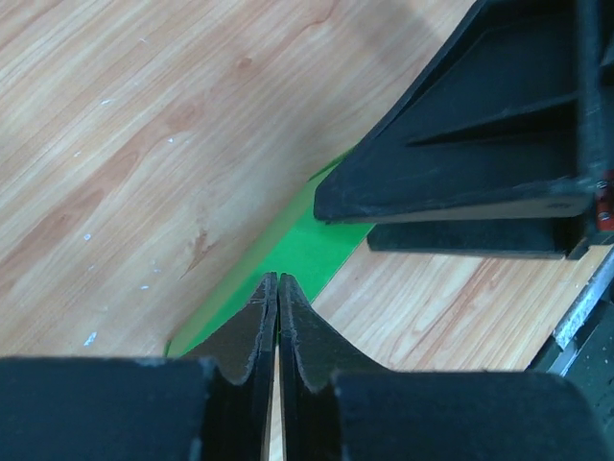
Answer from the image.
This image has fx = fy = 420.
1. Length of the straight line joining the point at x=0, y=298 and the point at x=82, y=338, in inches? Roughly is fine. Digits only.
2
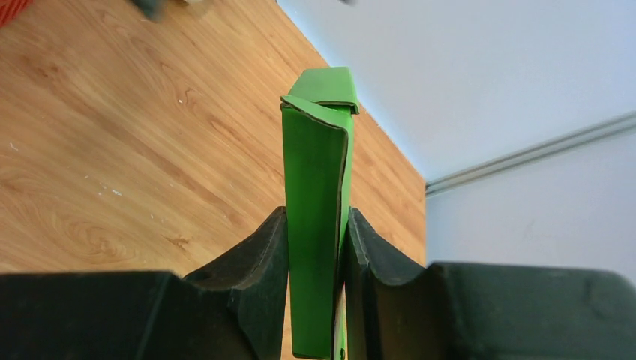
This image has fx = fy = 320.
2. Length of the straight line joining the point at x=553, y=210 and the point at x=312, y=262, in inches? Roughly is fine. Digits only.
29
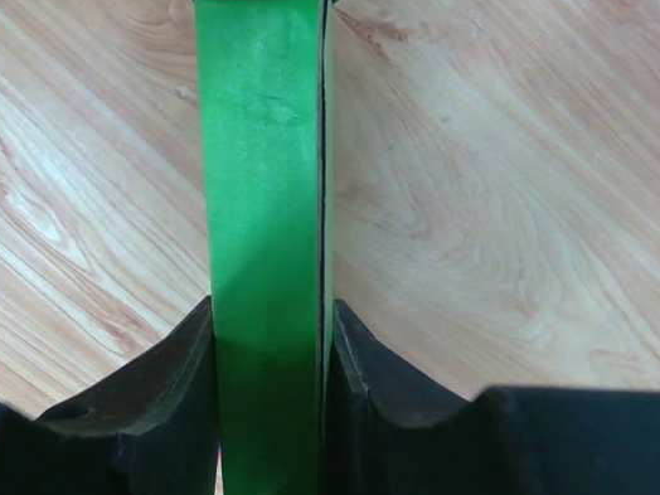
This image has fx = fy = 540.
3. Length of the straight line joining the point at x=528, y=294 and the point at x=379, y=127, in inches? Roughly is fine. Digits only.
3
